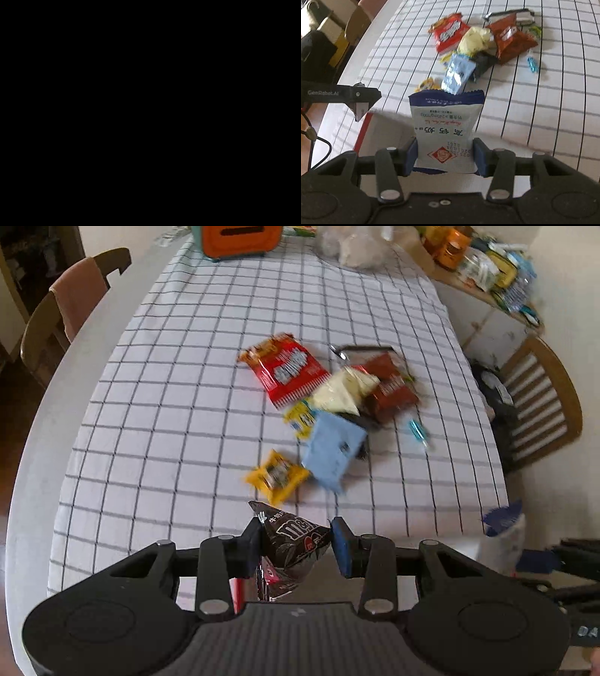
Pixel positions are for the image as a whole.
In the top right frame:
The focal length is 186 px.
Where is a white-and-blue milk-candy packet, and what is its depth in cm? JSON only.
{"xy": [446, 124], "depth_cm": 13.5}
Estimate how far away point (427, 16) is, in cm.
53.3
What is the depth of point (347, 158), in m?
0.08
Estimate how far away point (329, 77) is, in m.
1.66
